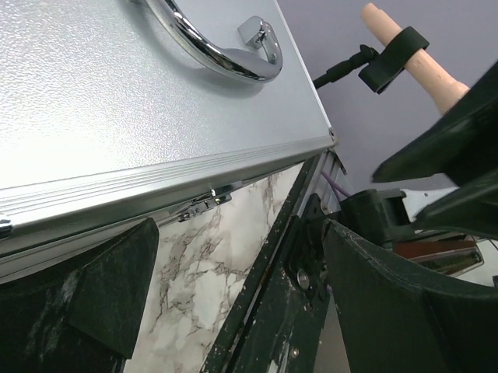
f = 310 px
What's the z-distance of the handle located at 237,64 from the camera? around 14.3 cm
